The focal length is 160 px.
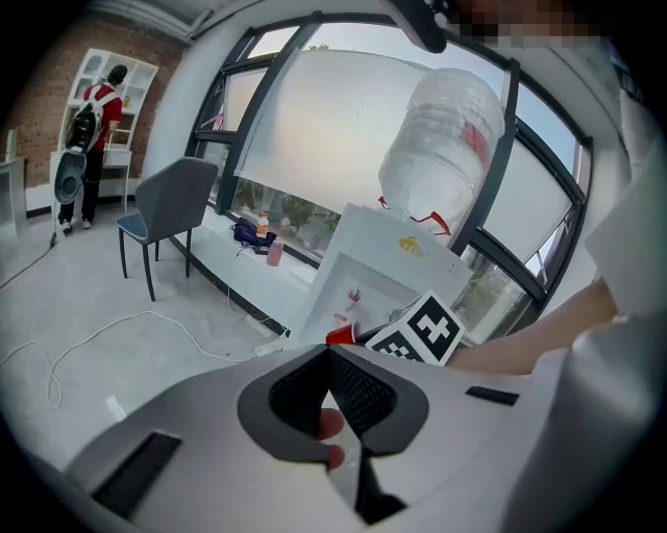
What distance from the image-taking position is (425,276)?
27.8cm

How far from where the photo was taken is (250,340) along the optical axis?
78.8cm

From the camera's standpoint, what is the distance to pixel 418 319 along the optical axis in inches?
5.73

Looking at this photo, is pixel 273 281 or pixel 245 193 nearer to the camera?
pixel 273 281

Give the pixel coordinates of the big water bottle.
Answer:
(443, 136)

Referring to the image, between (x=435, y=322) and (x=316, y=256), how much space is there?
0.986 m

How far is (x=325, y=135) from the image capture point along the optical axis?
0.843 metres

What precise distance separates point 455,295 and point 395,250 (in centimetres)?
16.6

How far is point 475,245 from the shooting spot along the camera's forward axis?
2.399ft

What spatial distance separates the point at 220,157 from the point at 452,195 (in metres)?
1.897

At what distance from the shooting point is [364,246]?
29.2 centimetres

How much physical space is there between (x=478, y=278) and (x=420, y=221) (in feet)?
3.072

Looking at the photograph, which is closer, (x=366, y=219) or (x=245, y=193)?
(x=366, y=219)

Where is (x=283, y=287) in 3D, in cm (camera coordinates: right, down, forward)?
(-25.5, 10.6, 80.1)

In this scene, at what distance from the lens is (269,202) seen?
44.24 inches

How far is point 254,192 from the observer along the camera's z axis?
3.732 ft

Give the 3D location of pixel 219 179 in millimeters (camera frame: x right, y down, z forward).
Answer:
(-1111, -867, 1229)

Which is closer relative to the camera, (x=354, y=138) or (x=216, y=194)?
(x=354, y=138)
